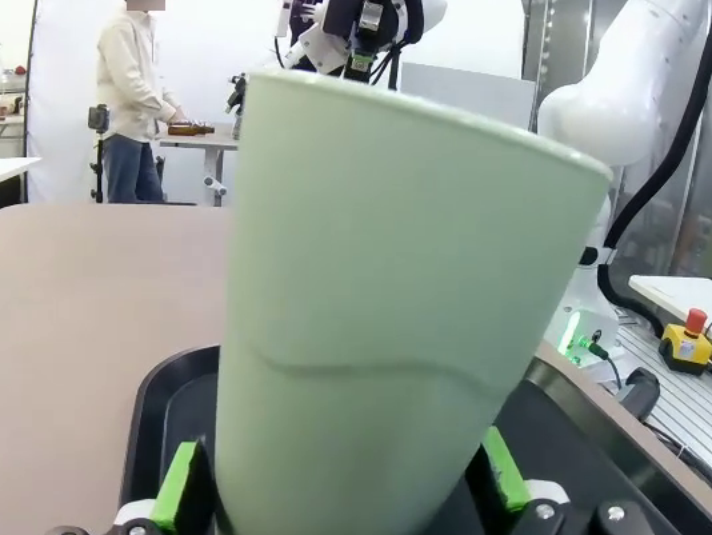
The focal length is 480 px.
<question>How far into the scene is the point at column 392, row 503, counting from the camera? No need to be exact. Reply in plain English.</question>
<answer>In camera coordinates, the point at column 392, row 503 has a depth of 9 centimetres.</answer>
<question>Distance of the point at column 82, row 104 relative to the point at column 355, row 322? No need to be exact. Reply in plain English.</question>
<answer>Measured point to point, the point at column 355, row 322 and the point at column 82, row 104 are 318 centimetres apart.</answer>
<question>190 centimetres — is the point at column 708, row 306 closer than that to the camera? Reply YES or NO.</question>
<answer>YES.</answer>
